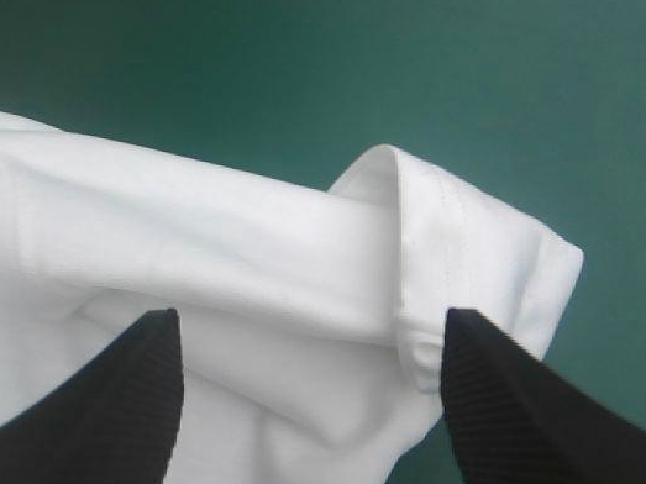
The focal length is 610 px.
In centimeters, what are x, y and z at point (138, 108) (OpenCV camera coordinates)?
(-8.4, -6.1, 27.2)

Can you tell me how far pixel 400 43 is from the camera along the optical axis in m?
0.276

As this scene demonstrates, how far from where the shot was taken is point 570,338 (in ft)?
0.798

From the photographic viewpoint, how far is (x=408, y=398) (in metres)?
0.216

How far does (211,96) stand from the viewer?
0.272 m

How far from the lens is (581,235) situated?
25.2 centimetres

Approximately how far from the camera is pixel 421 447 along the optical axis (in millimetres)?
236

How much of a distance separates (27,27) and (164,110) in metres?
0.083

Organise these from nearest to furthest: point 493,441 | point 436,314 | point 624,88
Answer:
point 493,441
point 436,314
point 624,88

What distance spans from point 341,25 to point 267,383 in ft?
0.539

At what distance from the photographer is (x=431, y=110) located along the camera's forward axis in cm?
26.7

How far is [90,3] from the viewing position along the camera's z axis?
0.286 meters

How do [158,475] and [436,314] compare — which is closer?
[158,475]

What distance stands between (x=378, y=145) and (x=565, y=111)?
81 mm

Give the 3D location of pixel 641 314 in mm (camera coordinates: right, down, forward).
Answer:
(122, 27, 245)

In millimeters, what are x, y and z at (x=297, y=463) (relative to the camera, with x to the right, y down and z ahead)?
(-9, 77, 221)

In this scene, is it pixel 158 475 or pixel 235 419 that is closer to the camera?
pixel 158 475

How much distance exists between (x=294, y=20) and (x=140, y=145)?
9.3 cm

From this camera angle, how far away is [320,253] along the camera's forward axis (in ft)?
0.691

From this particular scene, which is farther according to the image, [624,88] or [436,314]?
[624,88]

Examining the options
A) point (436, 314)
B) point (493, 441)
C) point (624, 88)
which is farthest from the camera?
point (624, 88)

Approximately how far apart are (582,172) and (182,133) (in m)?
0.172

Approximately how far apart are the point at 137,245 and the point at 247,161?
0.237 ft
